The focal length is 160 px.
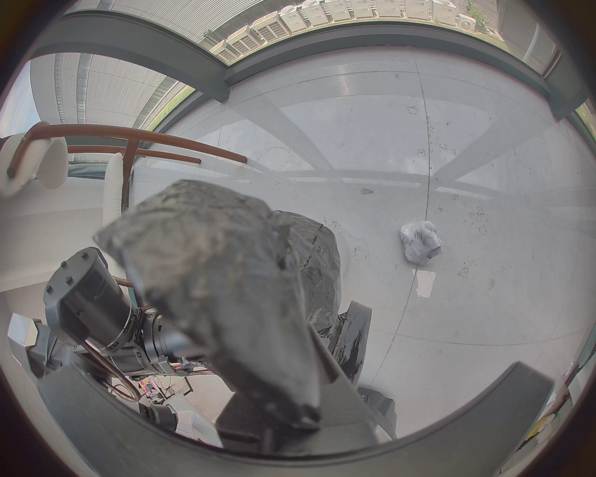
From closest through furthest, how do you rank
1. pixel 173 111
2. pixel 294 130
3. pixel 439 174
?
pixel 439 174 < pixel 294 130 < pixel 173 111

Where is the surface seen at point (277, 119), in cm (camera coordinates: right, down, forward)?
(-7.1, -42.6, 48.7)

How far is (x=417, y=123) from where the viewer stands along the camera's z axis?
1.006 ft

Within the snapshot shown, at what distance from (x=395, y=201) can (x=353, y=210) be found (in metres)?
0.115

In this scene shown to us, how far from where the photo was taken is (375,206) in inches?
15.40

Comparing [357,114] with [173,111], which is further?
[173,111]

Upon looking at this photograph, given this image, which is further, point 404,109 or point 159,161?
point 159,161

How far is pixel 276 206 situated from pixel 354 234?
266 mm

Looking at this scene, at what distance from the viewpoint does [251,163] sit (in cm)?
55.6

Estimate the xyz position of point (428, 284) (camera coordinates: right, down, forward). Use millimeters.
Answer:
(349, 120, 345)

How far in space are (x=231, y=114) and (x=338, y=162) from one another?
0.561m

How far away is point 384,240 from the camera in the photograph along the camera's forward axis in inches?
15.37

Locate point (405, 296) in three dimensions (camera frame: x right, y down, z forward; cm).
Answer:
(29.8, 15.7, 37.5)

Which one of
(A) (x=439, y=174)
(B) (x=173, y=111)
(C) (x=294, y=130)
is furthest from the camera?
(B) (x=173, y=111)

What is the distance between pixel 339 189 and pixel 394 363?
58.4 centimetres

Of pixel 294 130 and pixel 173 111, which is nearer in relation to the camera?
pixel 294 130

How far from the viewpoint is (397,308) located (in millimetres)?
388

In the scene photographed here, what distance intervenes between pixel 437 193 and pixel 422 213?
6.5 centimetres

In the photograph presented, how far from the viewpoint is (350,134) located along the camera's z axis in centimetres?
39.3

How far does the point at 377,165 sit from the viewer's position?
375 millimetres

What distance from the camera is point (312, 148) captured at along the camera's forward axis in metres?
0.447

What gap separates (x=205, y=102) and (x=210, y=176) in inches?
20.20

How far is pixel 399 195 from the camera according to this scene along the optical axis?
0.360m
